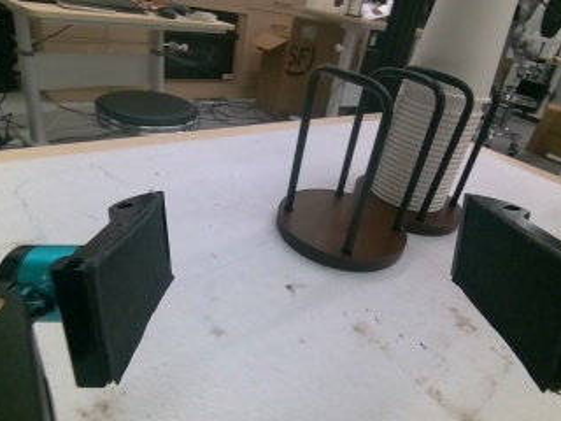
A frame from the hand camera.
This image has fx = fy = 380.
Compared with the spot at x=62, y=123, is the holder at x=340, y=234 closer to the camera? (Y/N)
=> Y
